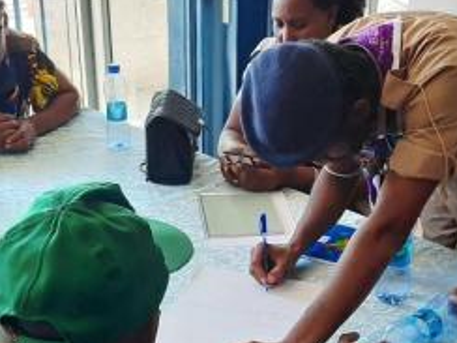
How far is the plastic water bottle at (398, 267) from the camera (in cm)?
162.0
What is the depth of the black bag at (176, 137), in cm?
212.9
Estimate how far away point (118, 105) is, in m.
2.459
